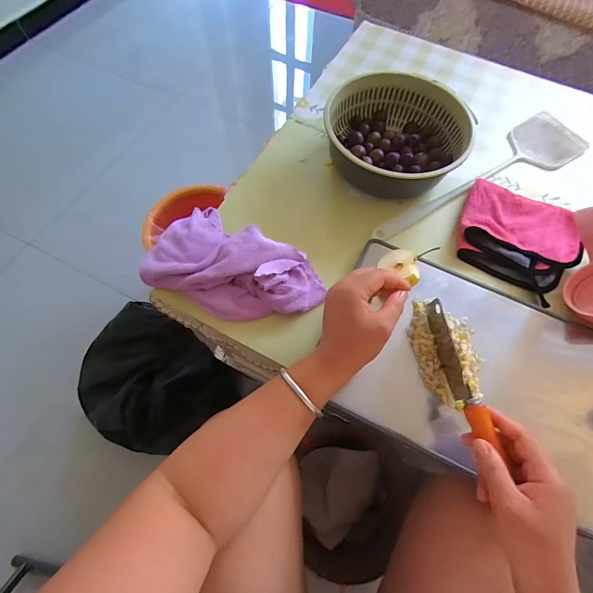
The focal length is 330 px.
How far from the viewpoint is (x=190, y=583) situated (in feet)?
0.890

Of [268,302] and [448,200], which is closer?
[268,302]

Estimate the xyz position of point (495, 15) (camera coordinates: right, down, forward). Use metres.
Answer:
(0.567, -0.798, 0.952)

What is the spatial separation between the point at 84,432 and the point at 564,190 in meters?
1.268

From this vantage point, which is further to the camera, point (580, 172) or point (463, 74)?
point (463, 74)

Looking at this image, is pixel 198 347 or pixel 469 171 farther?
pixel 198 347

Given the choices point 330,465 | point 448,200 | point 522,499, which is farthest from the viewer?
point 330,465

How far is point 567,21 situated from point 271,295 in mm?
1152

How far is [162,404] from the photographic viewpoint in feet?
2.304

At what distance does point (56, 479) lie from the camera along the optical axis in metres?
0.942

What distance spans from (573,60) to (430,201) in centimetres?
84.8

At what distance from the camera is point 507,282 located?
48.0 centimetres

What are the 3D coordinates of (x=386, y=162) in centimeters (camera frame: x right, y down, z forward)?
(14.7, -21.8, 54.4)

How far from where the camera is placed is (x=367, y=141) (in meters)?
0.567

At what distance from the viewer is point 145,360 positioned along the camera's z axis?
71.0cm

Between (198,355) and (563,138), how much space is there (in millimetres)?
837

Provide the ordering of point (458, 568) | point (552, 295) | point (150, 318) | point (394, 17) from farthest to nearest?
point (394, 17) → point (150, 318) → point (552, 295) → point (458, 568)

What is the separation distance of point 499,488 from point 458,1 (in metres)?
1.271

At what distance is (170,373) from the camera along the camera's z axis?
712 millimetres

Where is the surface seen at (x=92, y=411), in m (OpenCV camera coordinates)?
(-0.482, 0.272, 0.791)

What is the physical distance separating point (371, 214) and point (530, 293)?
0.254 m

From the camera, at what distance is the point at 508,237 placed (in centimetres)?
49.8

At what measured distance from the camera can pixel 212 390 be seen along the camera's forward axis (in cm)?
79.9
